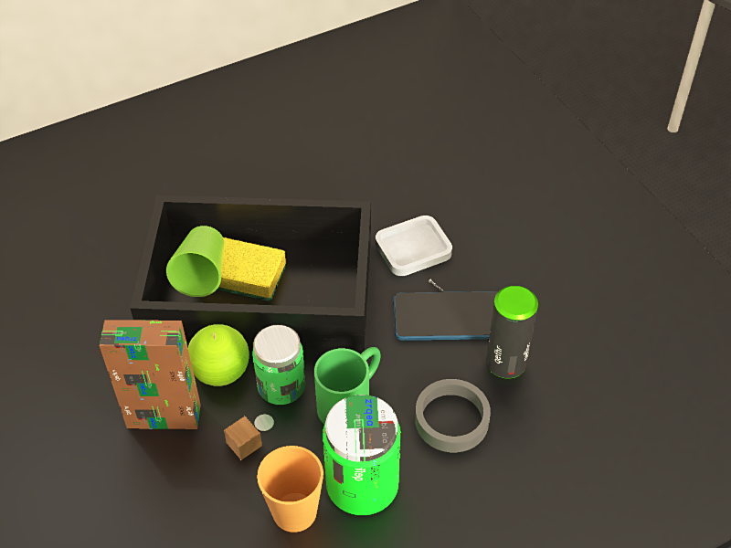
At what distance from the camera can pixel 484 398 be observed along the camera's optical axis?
1348 mm

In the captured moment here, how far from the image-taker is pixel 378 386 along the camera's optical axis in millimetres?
1388

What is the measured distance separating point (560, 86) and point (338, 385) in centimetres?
190.8

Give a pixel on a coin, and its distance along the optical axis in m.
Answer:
[264,423], 1.352 m

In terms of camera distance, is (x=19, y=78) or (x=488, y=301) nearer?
(x=488, y=301)

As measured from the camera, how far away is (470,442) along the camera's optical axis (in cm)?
131.6

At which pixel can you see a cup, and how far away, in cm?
(291, 484), 127.5 cm

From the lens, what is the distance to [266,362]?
130.1 cm

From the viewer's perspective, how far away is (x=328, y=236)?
5.038 ft

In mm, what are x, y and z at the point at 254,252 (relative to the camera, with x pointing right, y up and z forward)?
(-154, 30, 1487)

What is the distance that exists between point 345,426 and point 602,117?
2.007 m

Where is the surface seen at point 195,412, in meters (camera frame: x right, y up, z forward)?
(-0.211, -0.172, 1.337)

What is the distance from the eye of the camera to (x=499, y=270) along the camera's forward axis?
4.957ft

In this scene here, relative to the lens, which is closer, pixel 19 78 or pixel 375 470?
pixel 375 470

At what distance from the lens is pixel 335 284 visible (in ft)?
4.898

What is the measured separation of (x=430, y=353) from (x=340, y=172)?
359 millimetres

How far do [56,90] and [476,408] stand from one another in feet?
2.714

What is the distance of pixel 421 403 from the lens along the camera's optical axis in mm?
1344

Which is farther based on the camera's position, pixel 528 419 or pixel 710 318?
pixel 710 318
